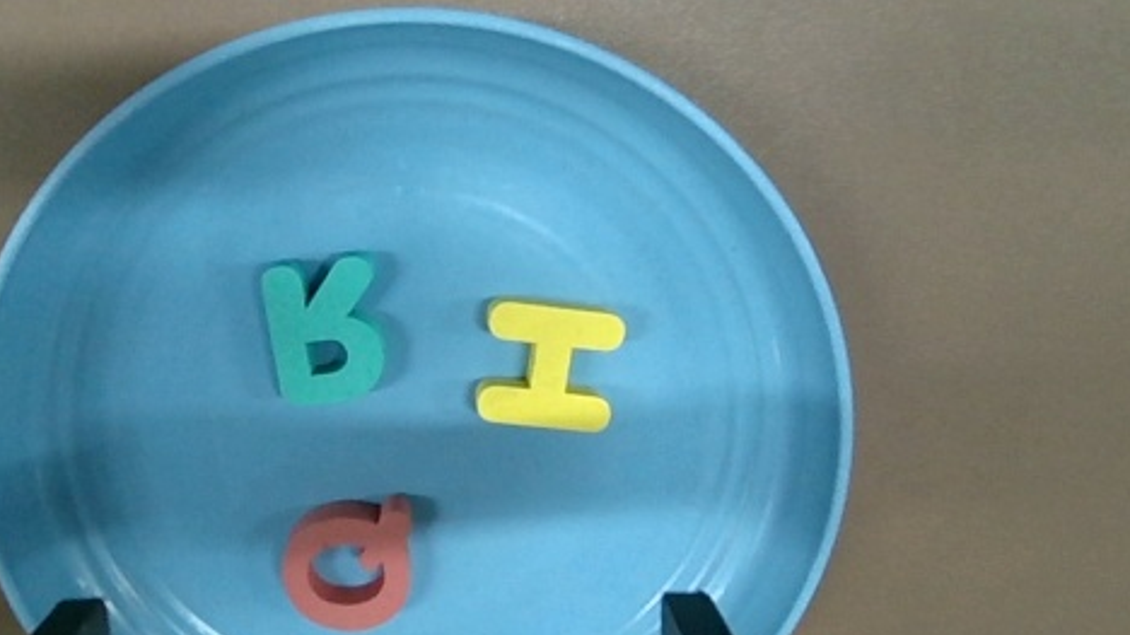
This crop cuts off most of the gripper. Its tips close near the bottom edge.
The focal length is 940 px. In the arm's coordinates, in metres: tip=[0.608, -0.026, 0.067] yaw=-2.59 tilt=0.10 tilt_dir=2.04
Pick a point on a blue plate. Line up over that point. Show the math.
Blue plate: at (488, 155)
Where the gripper would land: (404, 452)
Error right in the picture ≈ 0.020 m
Error up in the picture ≈ 0.073 m
Picture right, in the arm's axes = (cos(yaw), sin(yaw)) = (cos(-2.59), sin(-2.59)) = (-0.852, -0.524)
Picture up, in the arm's axes = (-sin(yaw), cos(yaw)) = (0.524, -0.852)
Move = error right * picture right + error up * picture up = 0.020 * (-0.852, -0.524) + 0.073 * (0.524, -0.852) = (0.021, -0.073) m
Goal = tip + move = (0.608, -0.026) + (0.021, -0.073) = (0.629, -0.099) m
Length of the move = sqrt(0.021^2 + (-0.073)^2) = 0.076 m
Lined up before moving (within 0.02 m)? 0.076 >= 0.02, so no
